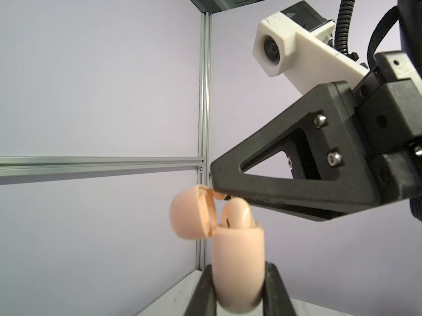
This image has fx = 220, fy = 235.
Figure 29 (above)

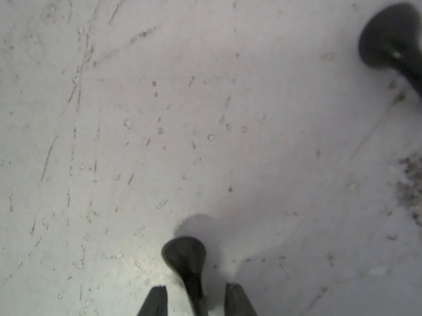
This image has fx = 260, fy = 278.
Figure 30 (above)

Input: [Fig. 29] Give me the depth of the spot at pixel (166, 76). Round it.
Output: Somewhere near 73 cm.
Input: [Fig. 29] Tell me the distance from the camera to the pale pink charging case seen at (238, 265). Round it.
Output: Depth: 8 cm.
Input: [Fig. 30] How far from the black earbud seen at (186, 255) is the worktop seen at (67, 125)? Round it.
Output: Approximately 7 cm.
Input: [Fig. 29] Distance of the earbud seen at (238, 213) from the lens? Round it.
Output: Somewhere near 9 cm.
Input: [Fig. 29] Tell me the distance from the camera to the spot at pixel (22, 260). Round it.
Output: The depth is 45 cm.
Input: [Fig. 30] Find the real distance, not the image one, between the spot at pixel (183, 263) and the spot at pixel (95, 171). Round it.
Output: That's roughly 5 cm.
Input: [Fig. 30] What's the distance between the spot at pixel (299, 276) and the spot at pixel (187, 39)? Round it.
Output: 9 cm
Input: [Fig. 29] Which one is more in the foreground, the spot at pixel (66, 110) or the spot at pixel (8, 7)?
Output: the spot at pixel (8, 7)
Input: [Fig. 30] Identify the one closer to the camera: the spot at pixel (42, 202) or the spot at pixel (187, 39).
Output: I'd say the spot at pixel (187, 39).
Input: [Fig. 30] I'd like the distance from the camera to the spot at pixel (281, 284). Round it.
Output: I'd estimate 10 cm.
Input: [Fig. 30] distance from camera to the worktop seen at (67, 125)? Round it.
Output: Its depth is about 11 cm.
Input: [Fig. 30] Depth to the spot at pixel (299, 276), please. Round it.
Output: 9 cm from the camera.
